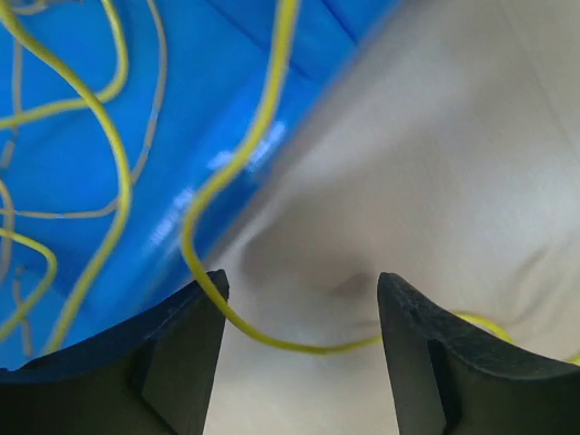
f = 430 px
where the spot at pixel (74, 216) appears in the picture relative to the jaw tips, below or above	above
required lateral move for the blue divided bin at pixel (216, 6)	left
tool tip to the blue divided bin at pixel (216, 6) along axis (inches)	2.9
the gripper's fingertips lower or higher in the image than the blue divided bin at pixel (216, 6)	lower
